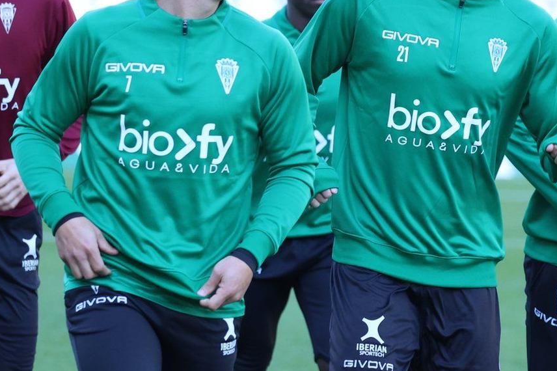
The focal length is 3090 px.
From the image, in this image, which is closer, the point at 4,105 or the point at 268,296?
the point at 4,105

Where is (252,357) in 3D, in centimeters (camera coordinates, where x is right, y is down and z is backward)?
(-10, 66, -1197)

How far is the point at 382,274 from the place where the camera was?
9102 mm

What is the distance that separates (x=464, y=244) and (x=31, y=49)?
1.90 m

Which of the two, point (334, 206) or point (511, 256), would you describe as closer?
point (334, 206)

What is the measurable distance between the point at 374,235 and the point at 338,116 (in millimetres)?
542

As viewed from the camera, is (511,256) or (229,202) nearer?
(229,202)

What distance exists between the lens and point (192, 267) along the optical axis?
26.6 ft

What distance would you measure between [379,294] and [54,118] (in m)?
1.28

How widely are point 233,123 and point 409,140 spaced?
1.02m

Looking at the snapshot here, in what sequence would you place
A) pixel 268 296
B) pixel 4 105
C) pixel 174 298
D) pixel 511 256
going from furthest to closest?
pixel 511 256 → pixel 268 296 → pixel 4 105 → pixel 174 298

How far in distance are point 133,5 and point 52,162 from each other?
477 millimetres

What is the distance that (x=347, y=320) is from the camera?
9.03 m

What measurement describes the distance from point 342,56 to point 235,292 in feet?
5.42

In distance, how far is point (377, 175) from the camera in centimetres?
918

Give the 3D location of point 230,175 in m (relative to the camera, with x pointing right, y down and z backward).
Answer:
(-0.13, -0.03, -8.25)

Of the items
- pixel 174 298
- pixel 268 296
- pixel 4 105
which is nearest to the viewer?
pixel 174 298

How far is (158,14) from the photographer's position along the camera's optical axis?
8278 mm

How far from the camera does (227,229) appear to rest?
27.1 feet

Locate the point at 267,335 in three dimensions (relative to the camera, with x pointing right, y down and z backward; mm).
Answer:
(-42, 585, -12048)

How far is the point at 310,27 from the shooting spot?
30.7 ft

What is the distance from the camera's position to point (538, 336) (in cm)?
1014

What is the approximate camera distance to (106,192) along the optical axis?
26.7ft
